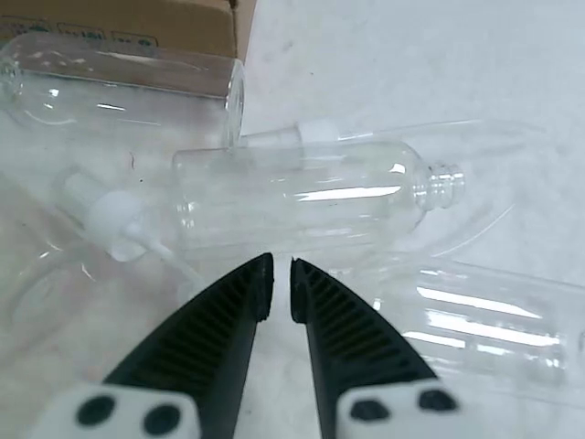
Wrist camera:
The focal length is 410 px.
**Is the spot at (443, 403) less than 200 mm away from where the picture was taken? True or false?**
true

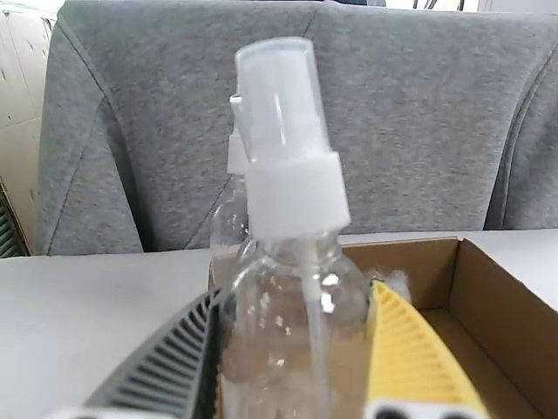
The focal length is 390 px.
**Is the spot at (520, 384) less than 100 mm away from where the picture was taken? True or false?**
false

